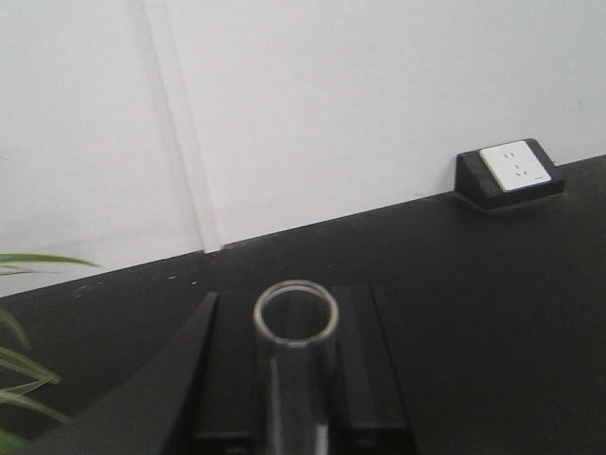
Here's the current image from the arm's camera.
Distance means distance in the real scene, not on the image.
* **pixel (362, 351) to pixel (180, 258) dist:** 68 centimeters
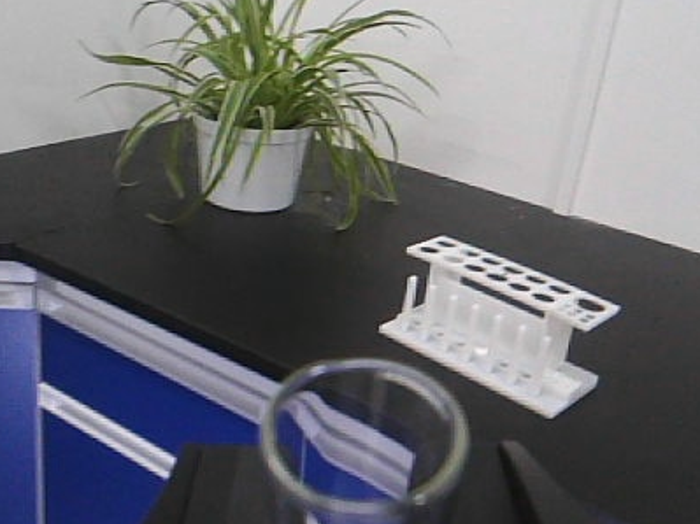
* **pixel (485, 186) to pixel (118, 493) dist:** 80 centimeters
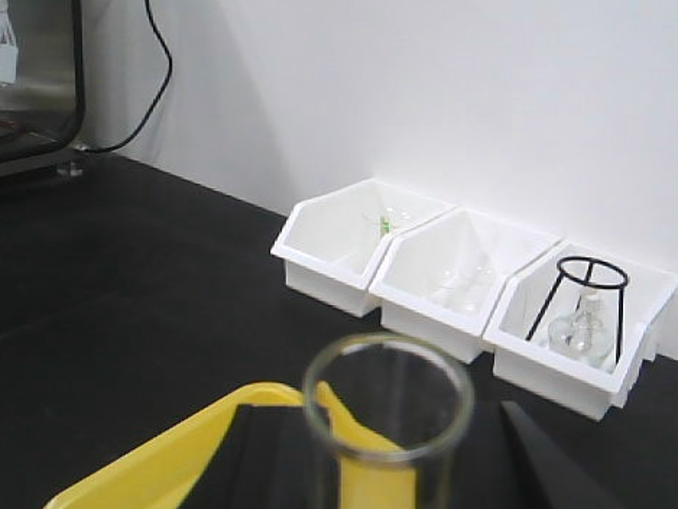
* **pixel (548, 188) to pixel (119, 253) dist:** 62 centimeters
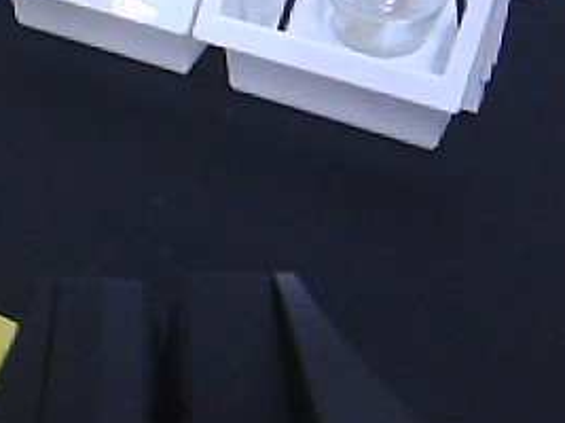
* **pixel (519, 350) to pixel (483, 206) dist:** 9 centimeters
